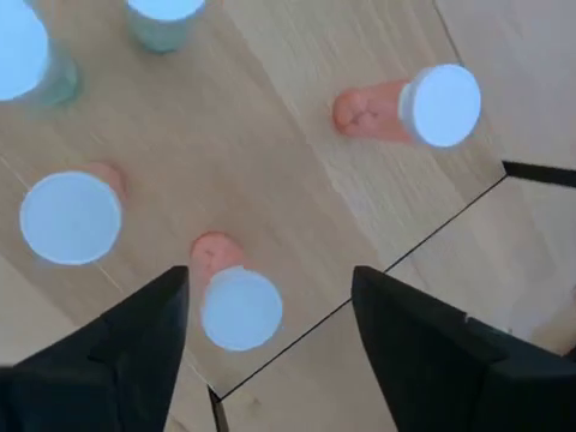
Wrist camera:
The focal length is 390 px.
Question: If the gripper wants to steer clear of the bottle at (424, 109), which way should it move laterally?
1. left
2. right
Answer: 1. left

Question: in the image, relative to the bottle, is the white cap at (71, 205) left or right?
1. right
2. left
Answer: 2. left

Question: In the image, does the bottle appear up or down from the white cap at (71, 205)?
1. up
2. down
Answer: 1. up

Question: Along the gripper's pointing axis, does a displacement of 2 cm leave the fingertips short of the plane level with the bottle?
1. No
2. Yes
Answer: 2. Yes

